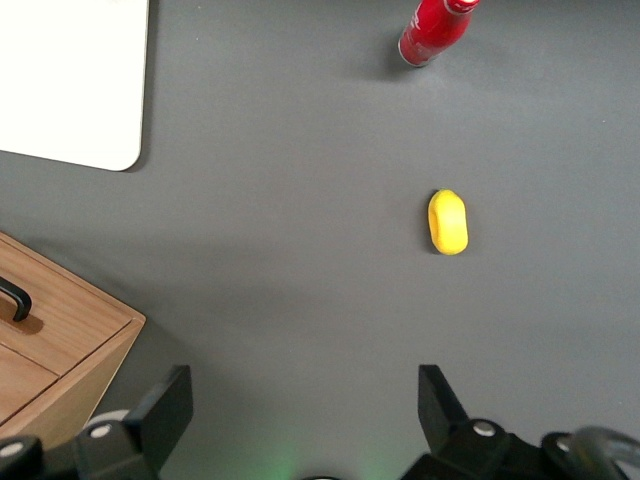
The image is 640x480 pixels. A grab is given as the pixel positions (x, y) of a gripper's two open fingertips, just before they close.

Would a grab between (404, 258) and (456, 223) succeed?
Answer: No

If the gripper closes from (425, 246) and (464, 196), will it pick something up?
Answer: Yes

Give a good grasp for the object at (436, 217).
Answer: [[422, 224], [467, 217]]

